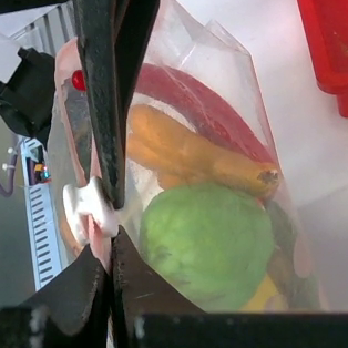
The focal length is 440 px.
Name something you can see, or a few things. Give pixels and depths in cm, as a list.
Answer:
- pink zipper (103, 239): 13.4 cm

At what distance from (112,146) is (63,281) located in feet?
0.16

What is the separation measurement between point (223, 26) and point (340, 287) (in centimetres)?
36.3

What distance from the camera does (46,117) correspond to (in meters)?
0.50

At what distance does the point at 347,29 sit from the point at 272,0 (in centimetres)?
11.0

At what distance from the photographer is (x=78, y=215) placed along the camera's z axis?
14.1cm

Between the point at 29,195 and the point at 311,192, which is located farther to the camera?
the point at 29,195

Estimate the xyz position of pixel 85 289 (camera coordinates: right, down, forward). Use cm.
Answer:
(-1.9, 2.5, 9.1)

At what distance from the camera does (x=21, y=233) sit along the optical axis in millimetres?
550

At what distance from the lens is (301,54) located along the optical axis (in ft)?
1.71

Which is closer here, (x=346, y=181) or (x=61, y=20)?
(x=346, y=181)

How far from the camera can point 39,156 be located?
609 mm

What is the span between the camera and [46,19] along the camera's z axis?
769 mm

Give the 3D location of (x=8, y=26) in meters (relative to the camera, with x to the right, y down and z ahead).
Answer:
(-0.295, -0.265, 0.752)

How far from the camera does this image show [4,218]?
0.57 meters

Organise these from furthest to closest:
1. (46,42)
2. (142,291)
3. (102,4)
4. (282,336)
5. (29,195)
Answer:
(46,42)
(29,195)
(102,4)
(142,291)
(282,336)

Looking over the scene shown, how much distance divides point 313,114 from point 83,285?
0.42 metres

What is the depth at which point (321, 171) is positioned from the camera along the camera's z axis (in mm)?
442
